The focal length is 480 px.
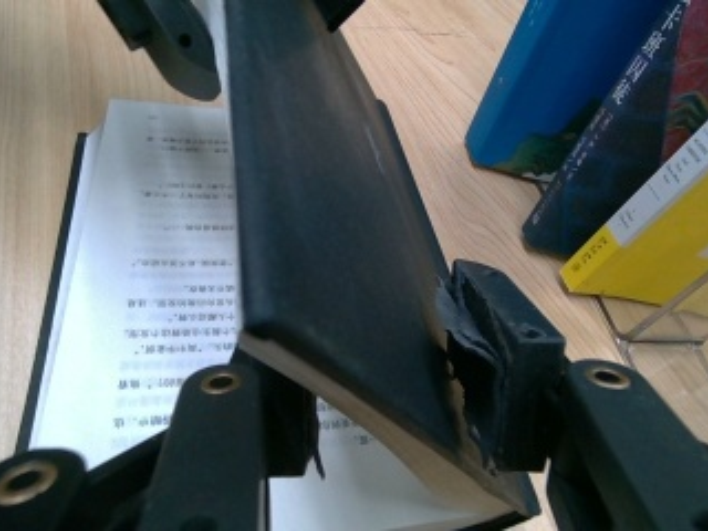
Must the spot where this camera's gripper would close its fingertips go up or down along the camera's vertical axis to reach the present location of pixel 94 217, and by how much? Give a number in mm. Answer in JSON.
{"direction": "up", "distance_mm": 28}

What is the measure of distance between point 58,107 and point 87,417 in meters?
0.180

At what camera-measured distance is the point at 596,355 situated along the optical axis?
23.1 centimetres

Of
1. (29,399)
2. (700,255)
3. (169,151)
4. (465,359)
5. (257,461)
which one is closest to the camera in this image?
(257,461)

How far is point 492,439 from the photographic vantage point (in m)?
0.077

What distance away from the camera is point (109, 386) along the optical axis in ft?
0.562

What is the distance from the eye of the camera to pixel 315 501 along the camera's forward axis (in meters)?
0.162

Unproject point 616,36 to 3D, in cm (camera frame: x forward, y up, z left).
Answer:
(23.6, 11.3, -12.9)

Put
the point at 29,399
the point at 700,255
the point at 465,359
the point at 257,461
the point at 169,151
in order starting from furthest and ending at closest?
1. the point at 169,151
2. the point at 700,255
3. the point at 29,399
4. the point at 465,359
5. the point at 257,461

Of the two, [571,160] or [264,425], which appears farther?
[571,160]

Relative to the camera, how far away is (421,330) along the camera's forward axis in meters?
0.091

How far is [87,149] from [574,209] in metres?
0.247

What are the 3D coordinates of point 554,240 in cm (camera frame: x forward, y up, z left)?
(25.5, 1.3, -10.6)

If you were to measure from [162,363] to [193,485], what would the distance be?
14.2 cm

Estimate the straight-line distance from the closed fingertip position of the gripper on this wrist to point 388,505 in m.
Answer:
0.093

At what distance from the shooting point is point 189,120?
0.897 ft

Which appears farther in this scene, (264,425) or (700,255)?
(700,255)

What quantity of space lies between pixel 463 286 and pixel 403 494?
105 mm

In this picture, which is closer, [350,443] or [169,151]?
[350,443]

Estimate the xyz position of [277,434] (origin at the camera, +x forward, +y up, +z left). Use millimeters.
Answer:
(74, -26, 12)

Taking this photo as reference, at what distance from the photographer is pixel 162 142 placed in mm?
257

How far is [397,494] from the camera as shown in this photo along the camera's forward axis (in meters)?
0.168

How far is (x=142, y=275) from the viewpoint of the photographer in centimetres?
20.3

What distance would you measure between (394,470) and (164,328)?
4.08 inches

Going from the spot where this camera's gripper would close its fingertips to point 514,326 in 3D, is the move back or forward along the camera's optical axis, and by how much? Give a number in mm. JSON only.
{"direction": "back", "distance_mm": 37}

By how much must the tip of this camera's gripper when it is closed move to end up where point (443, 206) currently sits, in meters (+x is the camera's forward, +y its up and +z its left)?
(0.161, 0.040, -0.044)

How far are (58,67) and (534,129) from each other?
0.279 metres
